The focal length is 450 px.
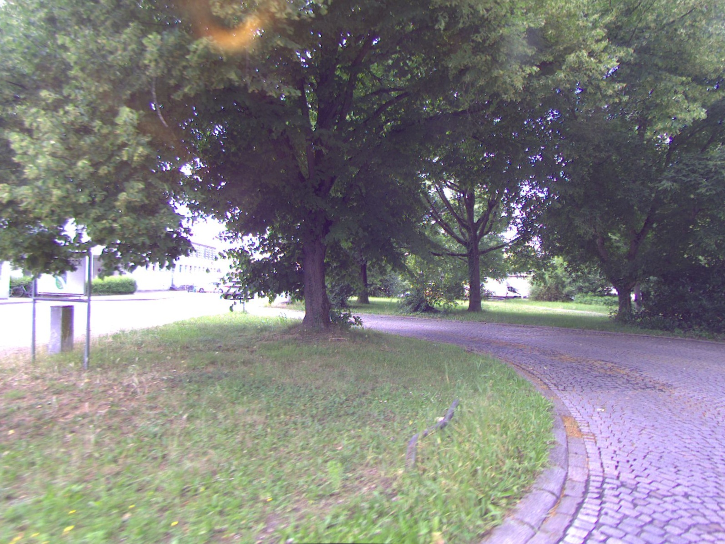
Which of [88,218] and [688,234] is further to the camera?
[688,234]

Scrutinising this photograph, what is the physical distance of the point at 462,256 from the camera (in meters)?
28.5

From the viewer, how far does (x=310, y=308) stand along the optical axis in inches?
411

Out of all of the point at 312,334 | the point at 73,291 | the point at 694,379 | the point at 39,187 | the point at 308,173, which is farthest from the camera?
the point at 308,173

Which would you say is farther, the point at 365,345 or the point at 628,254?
the point at 628,254

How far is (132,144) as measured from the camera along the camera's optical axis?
14.7 ft

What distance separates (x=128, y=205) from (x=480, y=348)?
784 centimetres

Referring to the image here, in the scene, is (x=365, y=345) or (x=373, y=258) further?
(x=373, y=258)

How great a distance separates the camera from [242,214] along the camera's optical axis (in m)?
10.0

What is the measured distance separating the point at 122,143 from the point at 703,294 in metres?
14.8

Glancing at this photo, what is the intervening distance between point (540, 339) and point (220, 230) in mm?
8690

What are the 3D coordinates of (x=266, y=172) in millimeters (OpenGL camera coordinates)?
(-1744, 1729, -8020)

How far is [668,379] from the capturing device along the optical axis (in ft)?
22.8

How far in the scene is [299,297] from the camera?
11.9 meters

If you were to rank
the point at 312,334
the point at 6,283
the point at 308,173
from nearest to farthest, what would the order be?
the point at 312,334
the point at 308,173
the point at 6,283

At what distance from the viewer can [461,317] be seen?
1809cm

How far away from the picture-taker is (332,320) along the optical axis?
10837 mm

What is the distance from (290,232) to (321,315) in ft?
6.66

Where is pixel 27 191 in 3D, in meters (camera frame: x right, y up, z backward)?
(-3.17, 0.73, -4.10)

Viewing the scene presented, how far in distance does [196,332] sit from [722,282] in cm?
1372

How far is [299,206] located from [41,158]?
18.6ft

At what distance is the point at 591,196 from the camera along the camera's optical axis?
501 inches

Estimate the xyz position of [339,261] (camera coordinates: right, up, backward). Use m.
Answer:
(-0.58, 0.25, -11.08)
